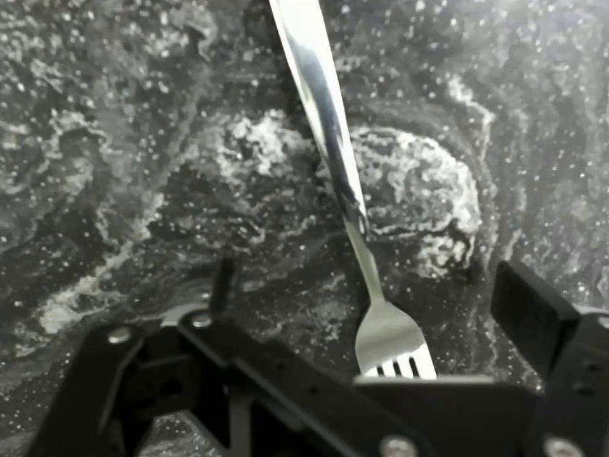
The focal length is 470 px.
[request] Between pixel column 551, row 424 and pixel column 599, row 353, which is nearer the lens? Reply in plain English.
[reply] The nearer to the camera, of pixel column 599, row 353 and pixel column 551, row 424, is pixel column 551, row 424.
[request] distance from camera to pixel column 477, row 154 in mm? Reply in plain English.
[reply] Pixel column 477, row 154 sits 155 mm from the camera.
[request] Depth estimate for pixel column 154, row 179, please. (Unit: mm) Reply in plain English.
[reply] Pixel column 154, row 179 is at a depth of 148 mm.
[request] Check which of pixel column 445, row 169 and pixel column 166, row 39 is farther from the camera. Reply in plain English.
[reply] Between pixel column 166, row 39 and pixel column 445, row 169, the one that lies farther from the camera is pixel column 445, row 169.
[request] Tell me how far into the scene pixel column 198, row 352 sits, measured from the camera. (Unit: mm) Reply in plain English.
[reply] In this image, the depth of pixel column 198, row 352 is roughly 107 mm.
[request] need distance pixel column 599, row 353 to pixel column 477, row 154
(Unit: mm) Reply in plain English.
[reply] The real-world distance between pixel column 599, row 353 and pixel column 477, row 154 is approximately 76 mm.
